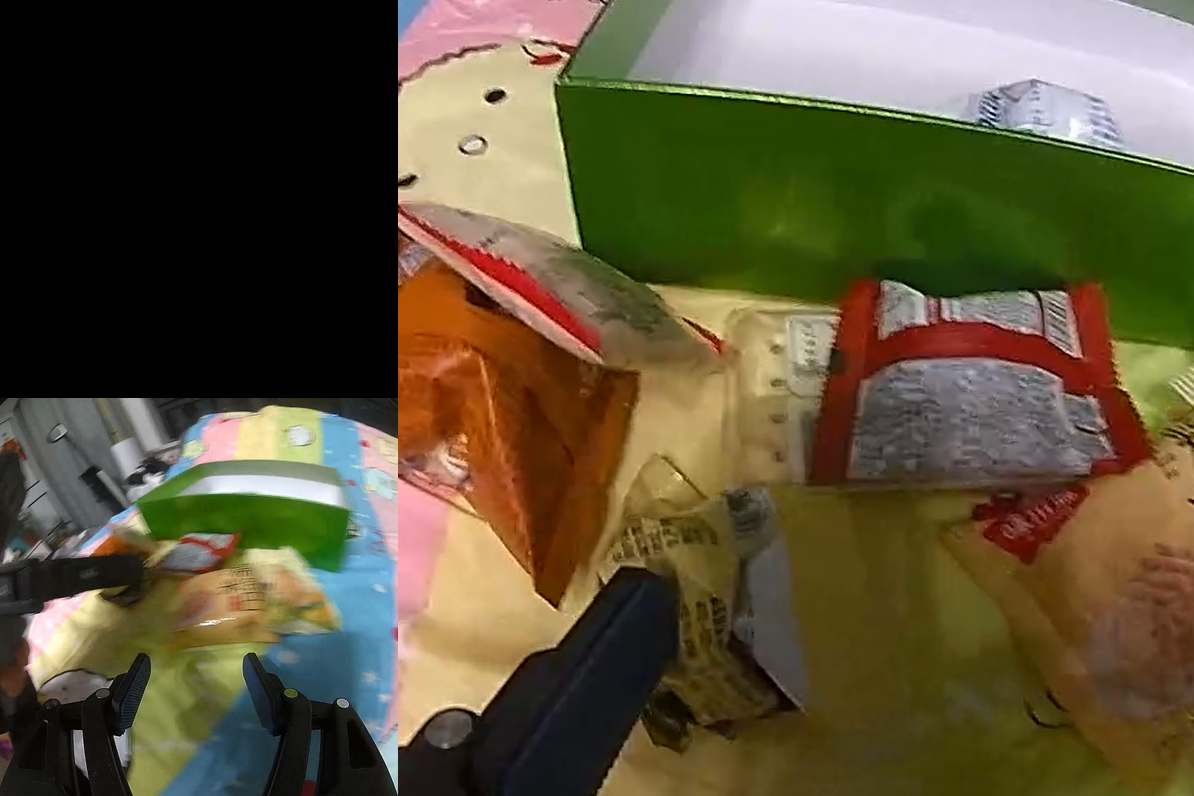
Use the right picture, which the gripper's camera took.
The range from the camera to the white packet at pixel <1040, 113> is 0.203 m.
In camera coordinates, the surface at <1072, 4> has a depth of 0.301 m.
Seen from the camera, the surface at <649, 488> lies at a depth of 0.185 m.
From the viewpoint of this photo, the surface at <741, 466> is 0.180 m away.
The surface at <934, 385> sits 0.171 m from the camera.
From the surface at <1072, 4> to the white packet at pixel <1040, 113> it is 0.157 m.
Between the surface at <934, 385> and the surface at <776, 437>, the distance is 0.042 m.
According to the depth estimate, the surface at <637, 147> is 0.170 m from the camera.
